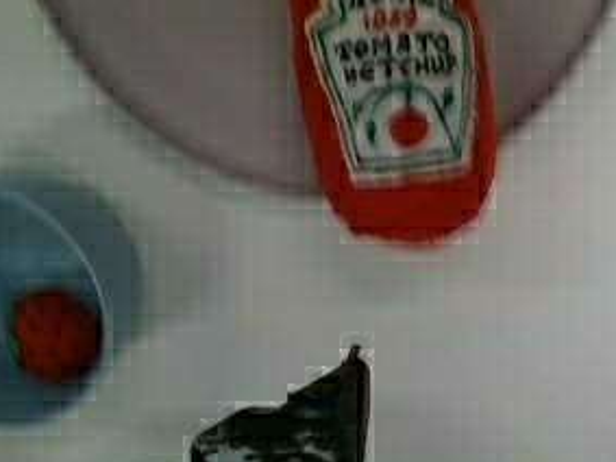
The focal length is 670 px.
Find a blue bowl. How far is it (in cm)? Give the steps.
Pixel: (22, 234)
Edge pixels: (31, 175), (31, 421)
Apparent size = 421 - 175 = 246 px
Real size ≈ 10.6 cm
Distance from the camera = focal length · real size / apparent size = 670 · 10.6 / 246 = 28.9 cm
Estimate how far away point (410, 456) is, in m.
0.274
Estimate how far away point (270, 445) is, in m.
0.105
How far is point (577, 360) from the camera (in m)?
0.281
